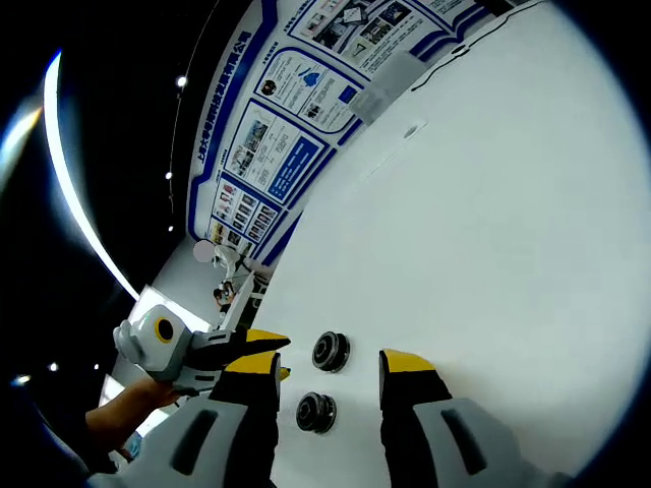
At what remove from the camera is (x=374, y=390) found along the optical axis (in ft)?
0.461

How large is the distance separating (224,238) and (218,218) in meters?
0.505

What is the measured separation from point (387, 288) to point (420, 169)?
18.2 centimetres

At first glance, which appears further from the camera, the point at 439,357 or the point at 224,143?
the point at 224,143

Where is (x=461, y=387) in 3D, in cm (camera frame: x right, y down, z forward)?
(7.5, 7.7, 8.7)

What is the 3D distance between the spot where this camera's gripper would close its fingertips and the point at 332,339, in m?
0.080

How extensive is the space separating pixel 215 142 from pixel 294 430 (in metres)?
3.019

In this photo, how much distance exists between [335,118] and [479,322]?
2.248m

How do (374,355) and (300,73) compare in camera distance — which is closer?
(374,355)

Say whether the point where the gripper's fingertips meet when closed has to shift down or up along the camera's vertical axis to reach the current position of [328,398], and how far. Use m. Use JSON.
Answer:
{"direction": "down", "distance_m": 0.076}

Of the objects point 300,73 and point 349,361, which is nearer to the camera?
point 349,361

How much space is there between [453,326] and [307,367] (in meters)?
0.191

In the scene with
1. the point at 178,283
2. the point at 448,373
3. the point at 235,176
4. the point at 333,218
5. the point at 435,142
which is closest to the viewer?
the point at 448,373

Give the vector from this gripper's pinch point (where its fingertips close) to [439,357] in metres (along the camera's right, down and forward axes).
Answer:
(0.067, 0.006, -0.012)

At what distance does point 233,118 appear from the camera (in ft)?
6.502

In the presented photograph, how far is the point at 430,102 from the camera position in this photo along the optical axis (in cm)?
37.6

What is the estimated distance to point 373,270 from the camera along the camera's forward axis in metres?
0.244

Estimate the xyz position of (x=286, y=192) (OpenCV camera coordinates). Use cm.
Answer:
(-57.4, -78.2, 273.1)

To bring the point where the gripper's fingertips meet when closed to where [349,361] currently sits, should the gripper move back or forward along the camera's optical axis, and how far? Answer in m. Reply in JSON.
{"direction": "forward", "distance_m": 0.063}

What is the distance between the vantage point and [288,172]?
8.149ft

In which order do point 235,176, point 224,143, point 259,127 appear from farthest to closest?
point 235,176, point 224,143, point 259,127

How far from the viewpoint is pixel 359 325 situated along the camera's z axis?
20.9 centimetres

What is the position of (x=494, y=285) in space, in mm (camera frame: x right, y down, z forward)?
(104, 21, 105)

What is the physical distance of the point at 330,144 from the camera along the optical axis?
212.3 cm

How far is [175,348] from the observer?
169 millimetres

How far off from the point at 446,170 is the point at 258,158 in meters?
2.613

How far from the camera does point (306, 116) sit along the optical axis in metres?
1.897
